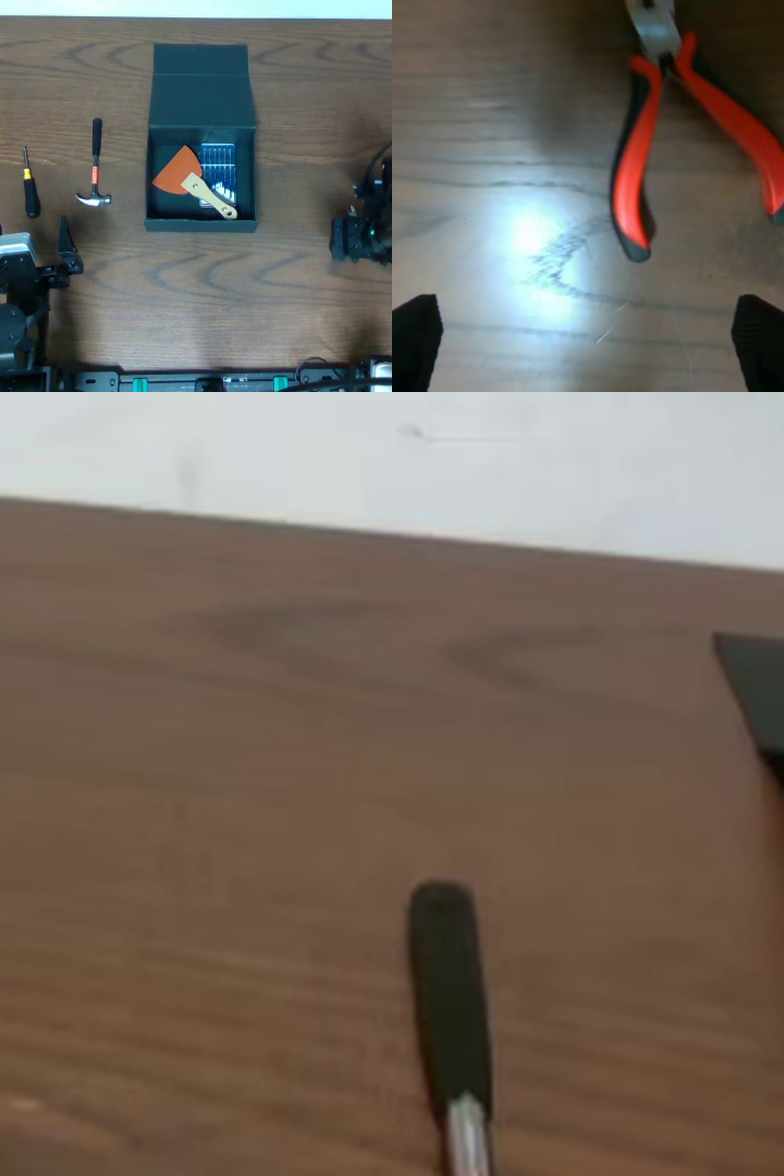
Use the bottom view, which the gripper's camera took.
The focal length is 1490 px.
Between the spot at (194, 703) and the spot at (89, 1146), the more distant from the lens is the spot at (194, 703).
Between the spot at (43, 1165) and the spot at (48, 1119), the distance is 1.4 centimetres.
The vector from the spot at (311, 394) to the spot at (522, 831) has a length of 22.7 centimetres.
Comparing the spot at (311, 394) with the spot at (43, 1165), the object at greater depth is the spot at (311, 394).
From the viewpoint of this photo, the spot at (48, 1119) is 32.7 centimetres away.
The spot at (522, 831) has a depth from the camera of 45.0 centimetres.
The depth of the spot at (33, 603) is 53.2 centimetres.
